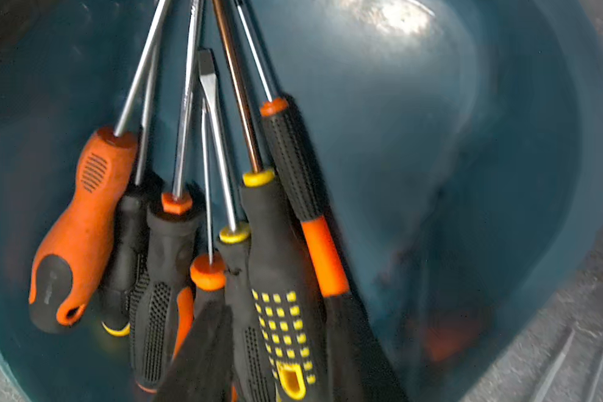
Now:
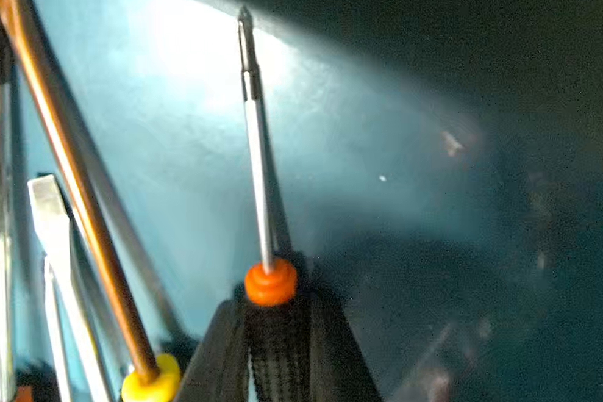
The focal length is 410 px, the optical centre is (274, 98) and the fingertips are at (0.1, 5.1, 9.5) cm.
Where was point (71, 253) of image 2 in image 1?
[215, 95]
